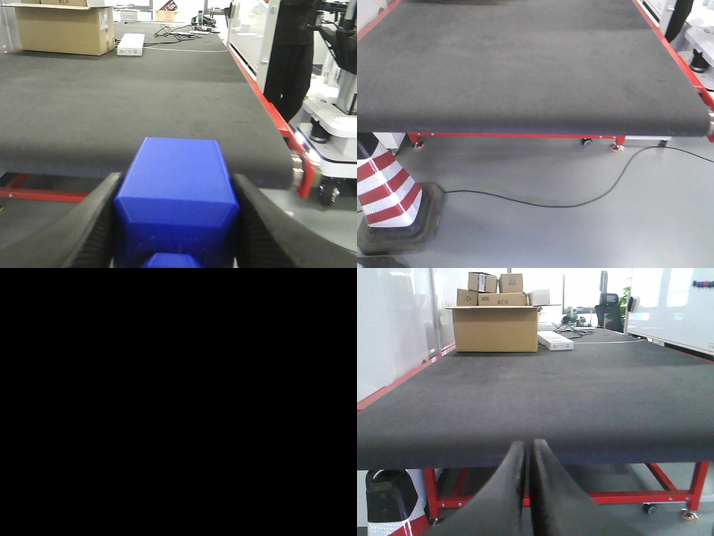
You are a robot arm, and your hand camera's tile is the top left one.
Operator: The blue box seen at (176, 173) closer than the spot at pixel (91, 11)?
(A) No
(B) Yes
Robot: B
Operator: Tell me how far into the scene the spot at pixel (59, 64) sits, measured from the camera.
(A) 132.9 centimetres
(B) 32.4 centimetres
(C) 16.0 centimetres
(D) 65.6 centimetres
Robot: A
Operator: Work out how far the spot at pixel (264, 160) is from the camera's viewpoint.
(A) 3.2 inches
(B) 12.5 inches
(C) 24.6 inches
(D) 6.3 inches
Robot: C
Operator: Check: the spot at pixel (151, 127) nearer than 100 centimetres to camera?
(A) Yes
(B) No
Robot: A
